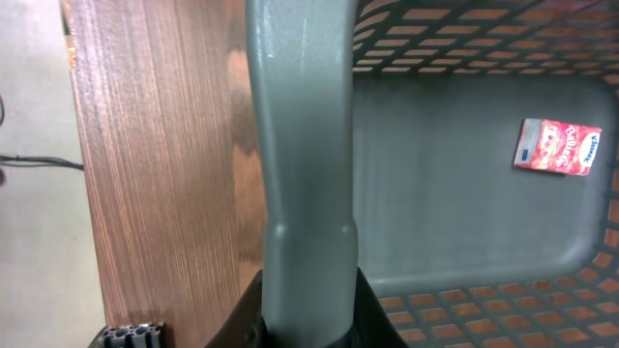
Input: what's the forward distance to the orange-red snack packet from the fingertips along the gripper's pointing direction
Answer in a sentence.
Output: Looking down the gripper's axis, the fingertips are behind the orange-red snack packet by 246 millimeters.
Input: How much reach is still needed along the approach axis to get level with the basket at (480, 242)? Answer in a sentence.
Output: For the fingertips to be even with the basket, the arm must advance 213 millimeters.
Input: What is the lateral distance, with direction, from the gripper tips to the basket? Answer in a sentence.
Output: For the fingers to line up with the basket, the hand should shift 192 millimeters right.
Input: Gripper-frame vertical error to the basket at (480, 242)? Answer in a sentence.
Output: The TCP, moving up or down in the gripper's own frame to center on the basket at (480, 242), needs to go 151 millimeters down.
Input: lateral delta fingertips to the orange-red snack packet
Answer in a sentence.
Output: The lateral shift required before the jaws line up with the orange-red snack packet is 268 millimeters right.
